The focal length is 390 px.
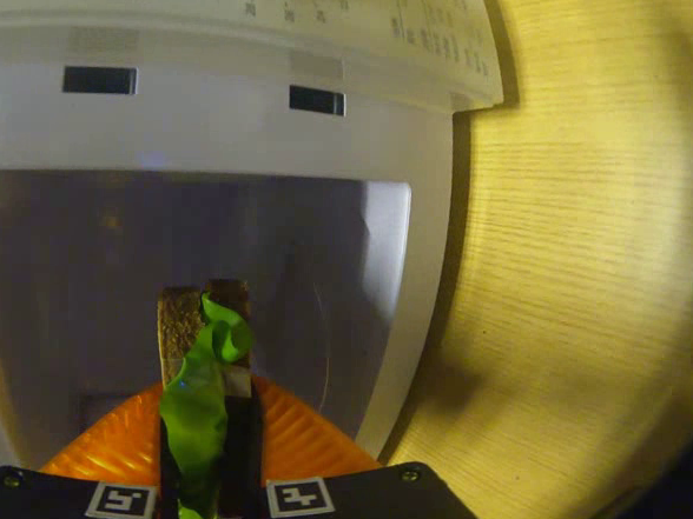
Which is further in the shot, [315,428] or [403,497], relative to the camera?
[315,428]

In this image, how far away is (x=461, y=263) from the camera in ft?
0.78

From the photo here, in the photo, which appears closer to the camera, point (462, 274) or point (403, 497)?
point (403, 497)

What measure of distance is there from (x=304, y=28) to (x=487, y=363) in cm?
21.8

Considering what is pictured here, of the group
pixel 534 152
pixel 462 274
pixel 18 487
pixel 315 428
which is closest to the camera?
pixel 18 487

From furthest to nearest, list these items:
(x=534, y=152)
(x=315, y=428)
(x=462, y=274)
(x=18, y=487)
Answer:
1. (x=462, y=274)
2. (x=534, y=152)
3. (x=315, y=428)
4. (x=18, y=487)

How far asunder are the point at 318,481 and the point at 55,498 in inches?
2.28

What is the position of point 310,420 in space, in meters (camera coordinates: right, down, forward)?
(-0.007, 0.056, 0.108)

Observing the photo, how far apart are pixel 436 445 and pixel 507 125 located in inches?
9.37

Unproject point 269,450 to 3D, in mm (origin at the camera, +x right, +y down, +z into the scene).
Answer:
(-16, 59, 91)

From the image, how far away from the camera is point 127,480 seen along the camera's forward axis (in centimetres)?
6.8

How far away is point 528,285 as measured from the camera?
0.20 meters

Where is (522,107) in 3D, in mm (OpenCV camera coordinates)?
(109, -91, 188)

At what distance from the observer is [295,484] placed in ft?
0.24

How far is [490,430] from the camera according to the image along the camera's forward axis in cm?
21.0

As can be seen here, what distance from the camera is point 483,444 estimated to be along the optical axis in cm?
21.2

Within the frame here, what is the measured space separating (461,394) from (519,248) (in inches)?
4.32

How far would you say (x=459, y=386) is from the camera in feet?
0.78

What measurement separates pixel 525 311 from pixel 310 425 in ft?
0.48

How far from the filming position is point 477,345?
227 mm

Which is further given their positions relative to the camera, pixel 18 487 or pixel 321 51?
pixel 321 51

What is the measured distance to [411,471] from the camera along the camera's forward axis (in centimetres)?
8.1

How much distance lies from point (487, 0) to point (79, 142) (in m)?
0.25
